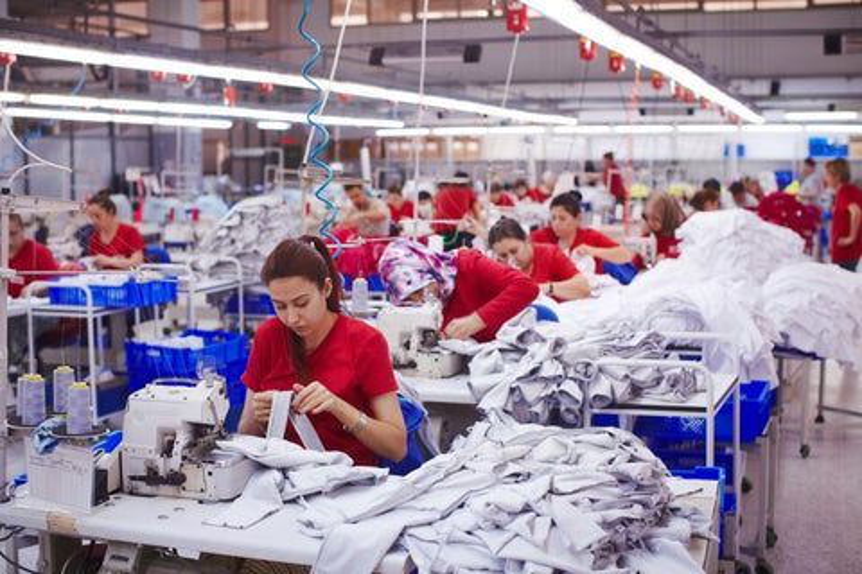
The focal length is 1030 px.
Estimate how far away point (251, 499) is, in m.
2.379
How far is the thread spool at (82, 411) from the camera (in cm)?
233.4
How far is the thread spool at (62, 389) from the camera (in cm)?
255.9
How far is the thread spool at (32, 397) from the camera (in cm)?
249.0
